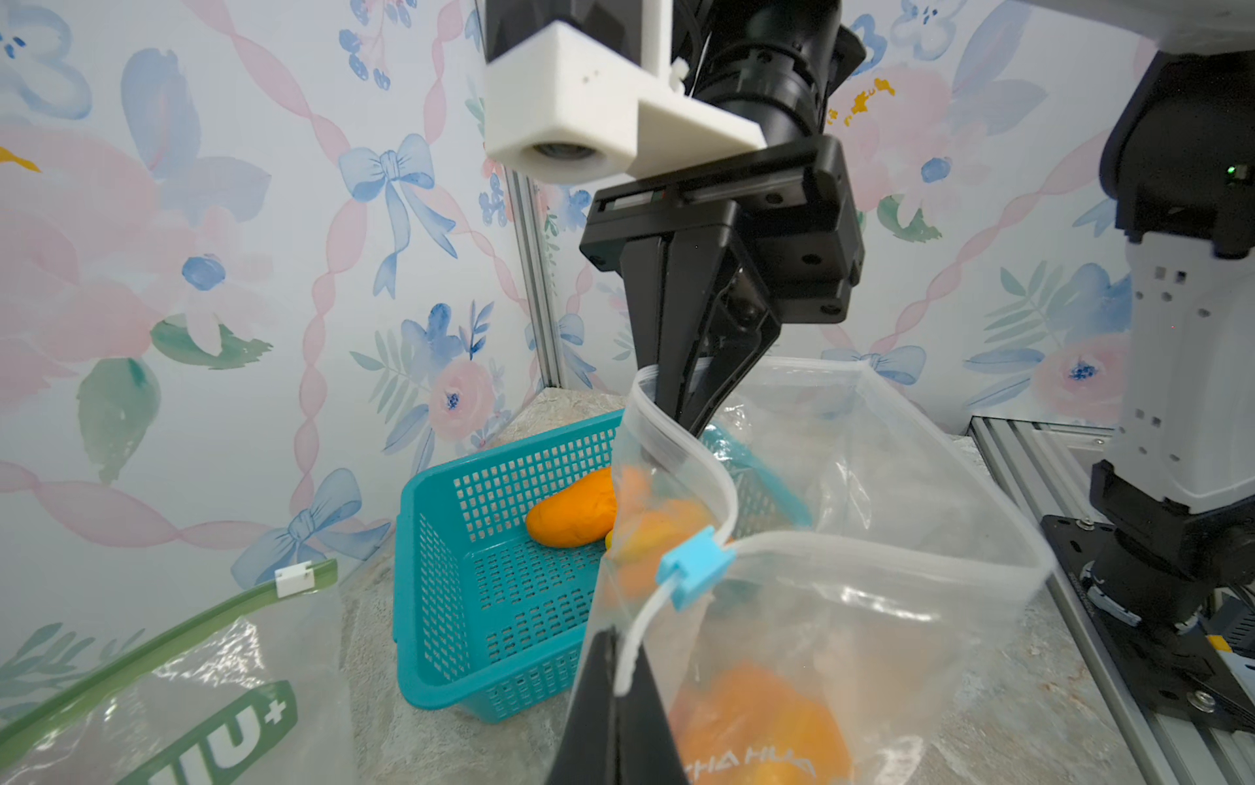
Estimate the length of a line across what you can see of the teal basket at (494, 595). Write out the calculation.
Physical size: about 26.1 cm
Edge pixels: (478, 717), (512, 443)
Size in pixels = sqrt((512 - 478)^2 + (717 - 443)^2) = 276 px
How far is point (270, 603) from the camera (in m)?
0.192
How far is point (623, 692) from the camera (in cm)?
7.4
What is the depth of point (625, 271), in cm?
16.9
